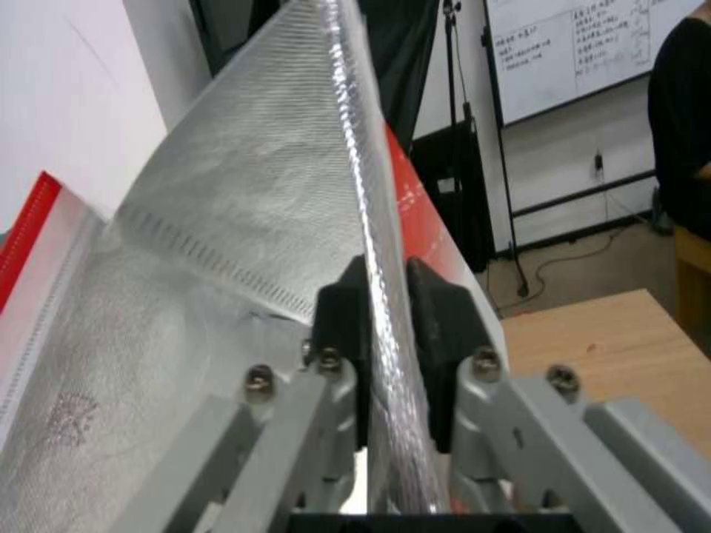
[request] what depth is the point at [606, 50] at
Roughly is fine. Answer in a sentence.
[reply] The distance between the lens and the point at [606, 50] is 204 cm.
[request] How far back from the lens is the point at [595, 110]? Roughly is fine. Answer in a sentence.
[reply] Looking through the camera, the point at [595, 110] is about 238 cm away.
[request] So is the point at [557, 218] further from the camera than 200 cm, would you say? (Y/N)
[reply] Y
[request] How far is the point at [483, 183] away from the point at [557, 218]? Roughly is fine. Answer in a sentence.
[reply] The Euclidean distance from the point at [483, 183] to the point at [557, 218] measures 57 cm.
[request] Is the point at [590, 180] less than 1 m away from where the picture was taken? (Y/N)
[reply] N
